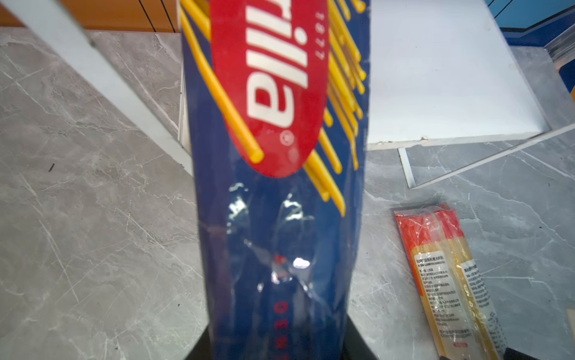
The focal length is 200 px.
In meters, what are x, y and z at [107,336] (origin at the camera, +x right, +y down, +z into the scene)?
(-0.205, 0.177, 0.239)

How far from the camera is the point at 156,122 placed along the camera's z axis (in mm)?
95

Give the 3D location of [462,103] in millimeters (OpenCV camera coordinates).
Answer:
(149, -56, 165)

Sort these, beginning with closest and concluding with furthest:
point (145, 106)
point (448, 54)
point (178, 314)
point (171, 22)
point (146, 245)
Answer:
point (145, 106) → point (448, 54) → point (178, 314) → point (146, 245) → point (171, 22)

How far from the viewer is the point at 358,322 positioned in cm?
25.8

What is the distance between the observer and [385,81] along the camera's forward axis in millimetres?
167

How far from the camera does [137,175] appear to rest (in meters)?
0.30

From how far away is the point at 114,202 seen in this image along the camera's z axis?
28.3 centimetres

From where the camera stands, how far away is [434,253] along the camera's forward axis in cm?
26.1

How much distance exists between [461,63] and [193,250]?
34.6cm

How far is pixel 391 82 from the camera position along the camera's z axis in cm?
16.7

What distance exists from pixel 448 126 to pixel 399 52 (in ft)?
0.24

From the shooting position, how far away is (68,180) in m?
0.29

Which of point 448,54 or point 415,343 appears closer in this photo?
point 448,54

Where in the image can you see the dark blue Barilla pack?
[273, 218]

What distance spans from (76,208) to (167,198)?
120mm

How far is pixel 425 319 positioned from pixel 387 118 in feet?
0.87

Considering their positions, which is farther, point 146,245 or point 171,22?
point 171,22
